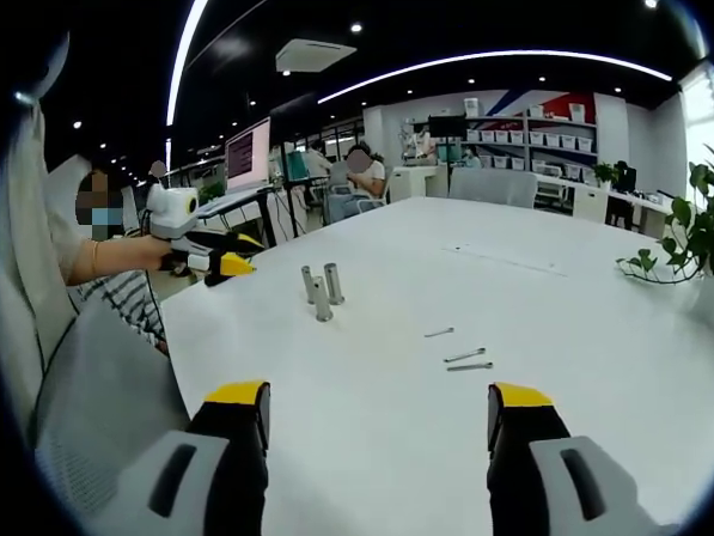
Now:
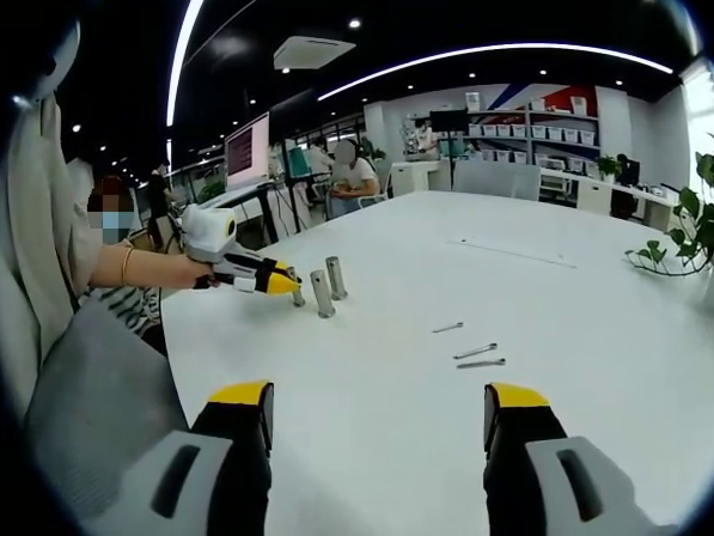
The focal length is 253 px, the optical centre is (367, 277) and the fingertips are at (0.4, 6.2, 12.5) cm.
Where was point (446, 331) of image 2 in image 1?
[438, 336]
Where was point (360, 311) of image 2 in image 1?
[357, 315]
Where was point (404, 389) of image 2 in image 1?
[398, 389]
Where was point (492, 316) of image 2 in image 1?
[482, 322]
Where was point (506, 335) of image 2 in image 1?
[496, 340]
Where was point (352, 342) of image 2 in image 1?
[349, 345]
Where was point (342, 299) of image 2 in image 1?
[340, 304]
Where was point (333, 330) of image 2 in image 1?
[330, 333]
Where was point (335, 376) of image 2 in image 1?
[333, 376]
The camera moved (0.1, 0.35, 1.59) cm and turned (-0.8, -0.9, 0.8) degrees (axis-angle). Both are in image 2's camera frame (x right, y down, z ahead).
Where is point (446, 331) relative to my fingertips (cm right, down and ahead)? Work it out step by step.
Same point in image 1: (438, 336)
Lens distortion: small
Corrected for the turn = (438, 336) rotated by (0.8, 0.9, -0.8) degrees = (443, 332)
Disparity in x = 443 - 446 = -3 px, too small to triangulate
Estimated depth: about 28.8 cm
Right of the camera: about 9.5 cm
Down from the camera: about 6.5 cm
From the fingertips = (right, down, depth) - fingertips = (9.5, 6.5, 28.8) - (0.4, 6.2, 12.5) = (9.1, 0.3, 16.3) cm
Between the fingers? no
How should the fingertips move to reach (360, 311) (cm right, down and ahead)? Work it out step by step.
Same point in image 1: (357, 315)
Lens distortion: small
Corrected for the turn = (357, 315) rotated by (0.8, 0.9, -0.8) degrees = (361, 311)
Disparity in x = 361 - 360 = 1 px, too small to triangulate
Estimated depth: about 35.2 cm
Right of the camera = (x - centre x) * depth / focal length = (360 - 367) * 35.2 / 253 = -1.0 cm
Down from the camera = (y - centre y) * depth / focal length = (311 - 277) * 35.2 / 253 = 4.7 cm
From the fingertips = (right, down, depth) - fingertips = (-1.0, 4.7, 35.2) - (0.4, 6.2, 12.5) = (-1.4, -1.5, 22.7) cm
Between the fingers? no
